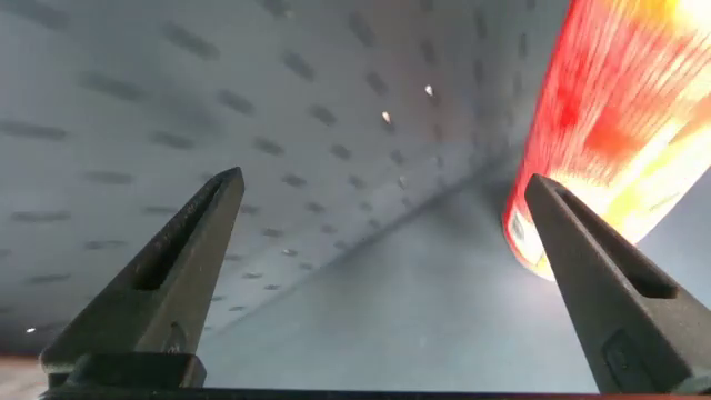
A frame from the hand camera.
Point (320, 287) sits 22.5 centimetres from the camera.
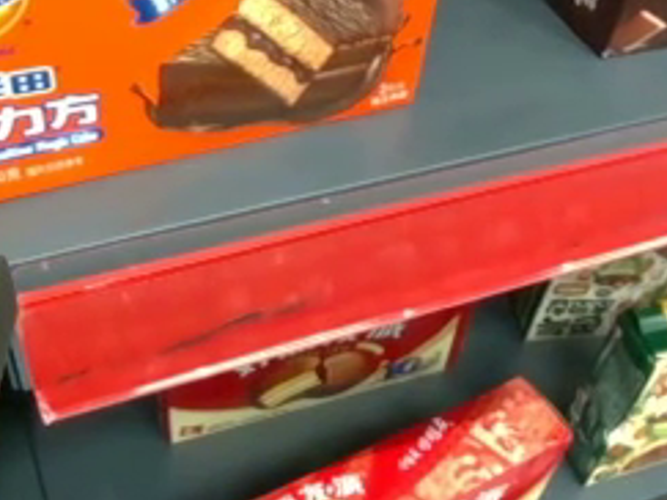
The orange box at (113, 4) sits 23.5 centimetres from the camera.
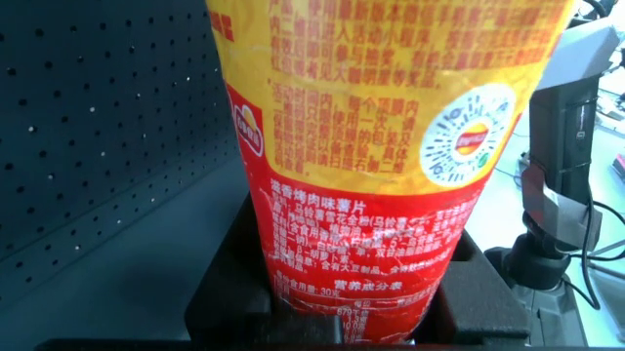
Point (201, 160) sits 46.9 centimetres from the camera.
